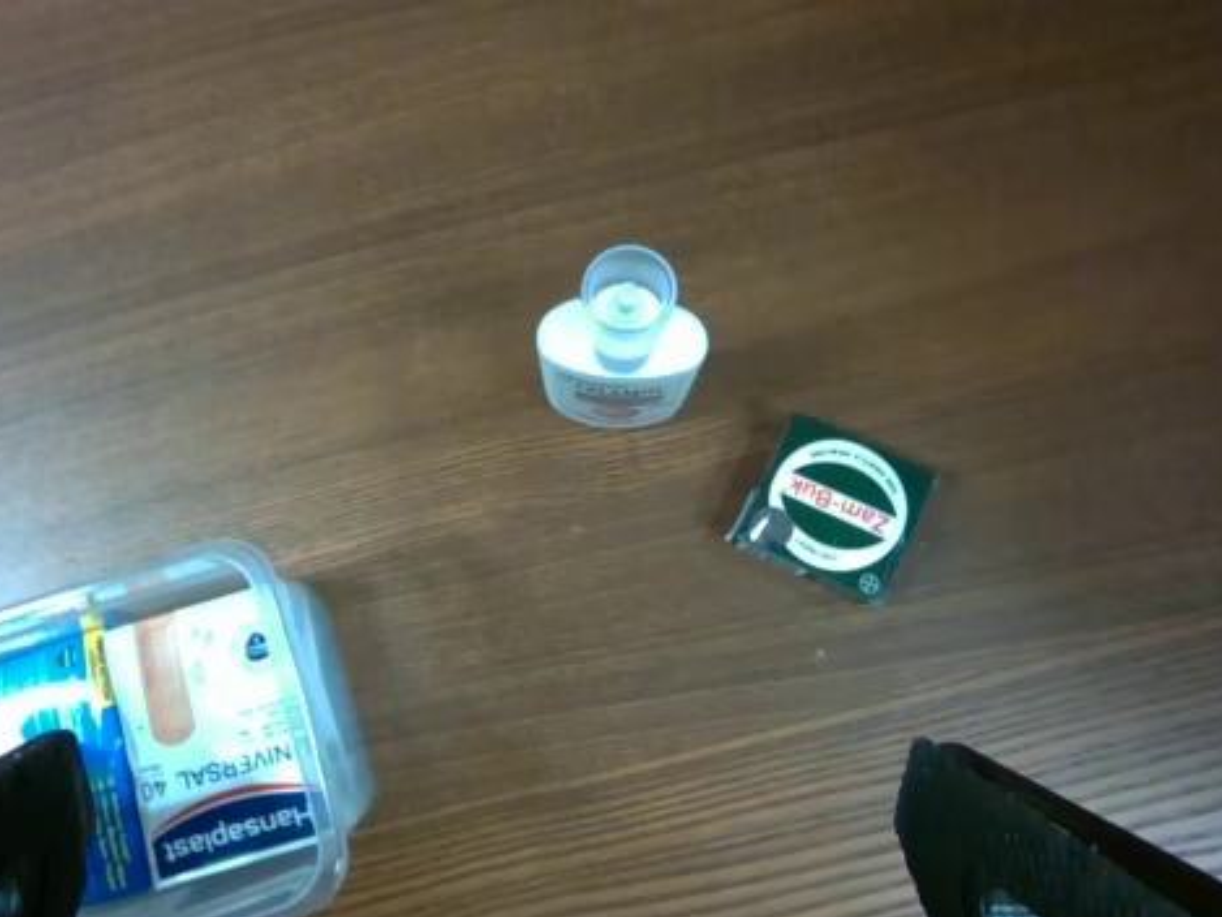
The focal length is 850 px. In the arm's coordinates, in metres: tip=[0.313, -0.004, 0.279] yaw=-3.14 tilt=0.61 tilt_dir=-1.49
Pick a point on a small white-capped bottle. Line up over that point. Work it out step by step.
Small white-capped bottle: pixel (618, 339)
Spot straight below the gripper: (555, 661)
Gap right in the image ≈ 0.024 m
Gap up in the image ≈ 0.114 m
Image right, in the arm's axes = (cos(yaw), sin(yaw)) = (cos(-3.14), sin(-3.14)) = (-1.000, -0.002)
Image up, in the arm's axes = (-sin(yaw), cos(yaw)) = (0.002, -1.000)
Move = gap right × image right + gap up × image up = 0.024 × (-1.000, -0.002) + 0.114 × (0.002, -1.000) = (-0.024, -0.114) m
Goal = tip + move = (0.313, -0.004) + (-0.024, -0.114) = (0.289, -0.118) m
Distance to move = √((-0.024)² + (-0.114)²) = 0.116 m
Lined up before moving (within 0.02 m)? 0.116 ≥ 0.02, so no
